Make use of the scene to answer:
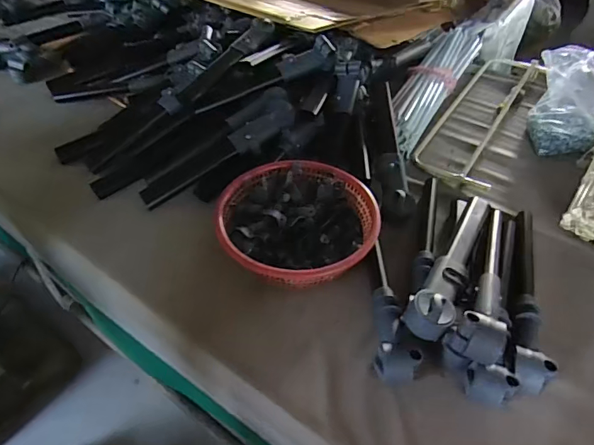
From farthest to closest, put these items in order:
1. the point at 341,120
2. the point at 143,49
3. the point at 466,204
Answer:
1. the point at 143,49
2. the point at 341,120
3. the point at 466,204

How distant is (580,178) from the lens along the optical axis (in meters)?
1.005

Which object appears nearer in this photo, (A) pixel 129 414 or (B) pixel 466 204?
(B) pixel 466 204

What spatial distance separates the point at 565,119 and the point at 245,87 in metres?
0.819

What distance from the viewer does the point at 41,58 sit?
1.428 meters

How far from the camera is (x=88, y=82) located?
1.360 m

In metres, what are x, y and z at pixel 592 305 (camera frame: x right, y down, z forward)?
(0.522, 0.146, 0.780)

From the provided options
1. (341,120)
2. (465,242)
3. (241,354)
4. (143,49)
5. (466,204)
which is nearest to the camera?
(241,354)

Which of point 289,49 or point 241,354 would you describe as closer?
point 241,354

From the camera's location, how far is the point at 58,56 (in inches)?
56.65

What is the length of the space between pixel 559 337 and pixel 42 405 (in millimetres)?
1487

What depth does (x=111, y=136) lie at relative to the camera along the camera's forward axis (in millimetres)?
1091

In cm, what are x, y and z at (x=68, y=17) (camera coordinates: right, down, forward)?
(-87.6, -78.7, 169.1)

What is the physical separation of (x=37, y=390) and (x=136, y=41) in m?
1.183

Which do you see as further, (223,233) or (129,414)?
(129,414)

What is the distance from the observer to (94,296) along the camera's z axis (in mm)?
960

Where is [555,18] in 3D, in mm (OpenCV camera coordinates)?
(1227, -968, 2093)

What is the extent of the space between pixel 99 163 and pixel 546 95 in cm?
114.1

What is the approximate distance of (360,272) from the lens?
2.840 ft

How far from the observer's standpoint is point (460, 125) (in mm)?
1214

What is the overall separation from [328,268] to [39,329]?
1176 mm

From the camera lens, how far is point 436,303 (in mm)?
669

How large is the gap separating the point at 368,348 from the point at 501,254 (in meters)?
0.319
